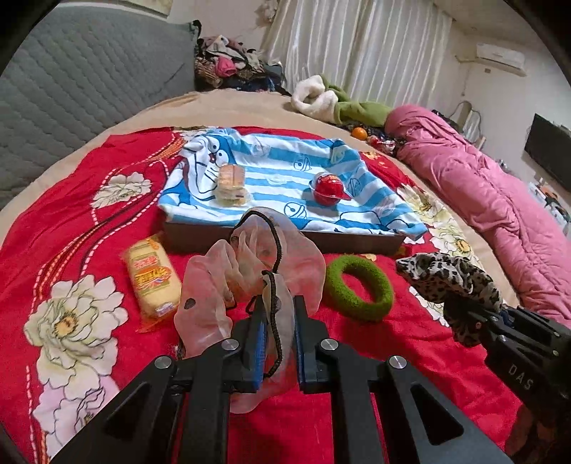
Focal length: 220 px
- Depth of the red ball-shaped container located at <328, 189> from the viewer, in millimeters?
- 305 mm
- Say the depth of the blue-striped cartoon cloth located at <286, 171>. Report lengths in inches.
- 15.3 in
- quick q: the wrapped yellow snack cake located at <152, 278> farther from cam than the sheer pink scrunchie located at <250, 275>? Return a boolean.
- true
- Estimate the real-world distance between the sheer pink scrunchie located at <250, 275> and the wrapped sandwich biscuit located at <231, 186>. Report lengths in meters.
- 0.197 m
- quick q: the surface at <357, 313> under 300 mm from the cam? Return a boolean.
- true
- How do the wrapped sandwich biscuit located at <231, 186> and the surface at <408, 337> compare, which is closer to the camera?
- the surface at <408, 337>
